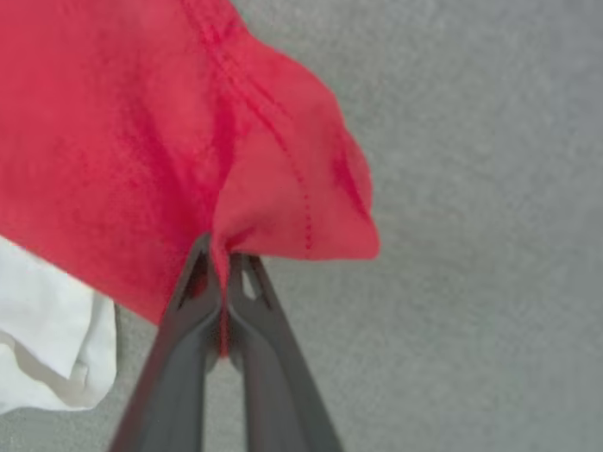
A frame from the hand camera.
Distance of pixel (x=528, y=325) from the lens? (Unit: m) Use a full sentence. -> The depth of pixel (x=528, y=325) is 0.219 metres.
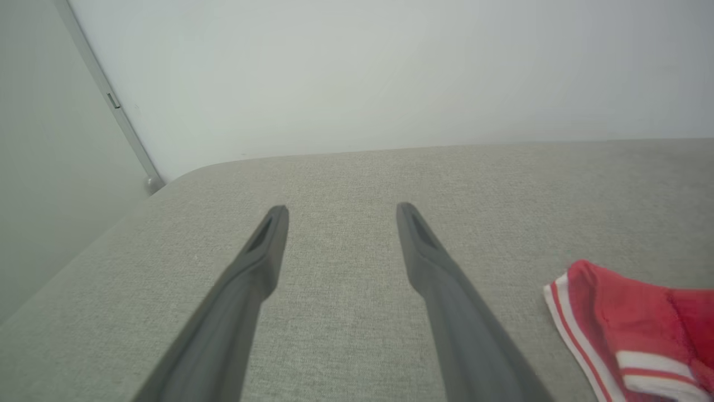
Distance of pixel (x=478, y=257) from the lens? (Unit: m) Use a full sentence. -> The depth of pixel (x=478, y=257) is 0.227 metres.
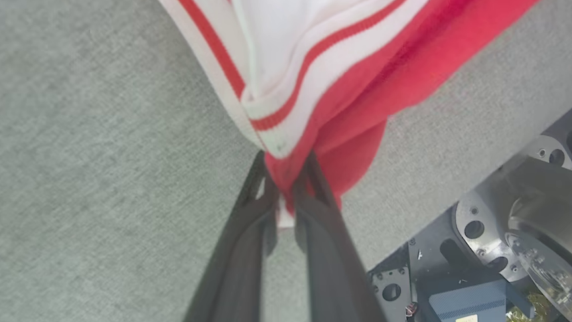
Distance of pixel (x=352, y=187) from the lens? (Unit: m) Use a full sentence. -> The depth of pixel (x=352, y=187) is 0.156 metres.
